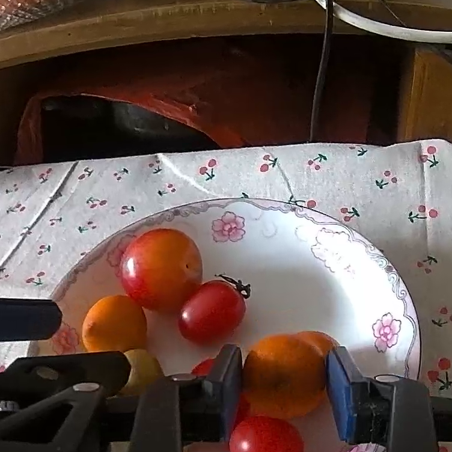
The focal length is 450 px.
Using a heat-style depth colormap where near is light and far is dark, would the small red tomato at <213, 311> or the orange fruit at <283, 374> be the darker patch? Answer the small red tomato at <213, 311> or the orange fruit at <283, 374>. -> the small red tomato
To drag the big round red tomato at <159, 270> away from the orange fruit at <283, 374>, should I pull it rightward in the picture? -> no
Which way, left or right in the camera's view, would the small red tomato at <213, 311> move if kicked on the side turned toward the orange fruit at <283, 374>? -> left
Pulled directly away from the camera, would the orange fruit at <283, 374> lead the way ahead of the small red tomato at <213, 311>? -> no
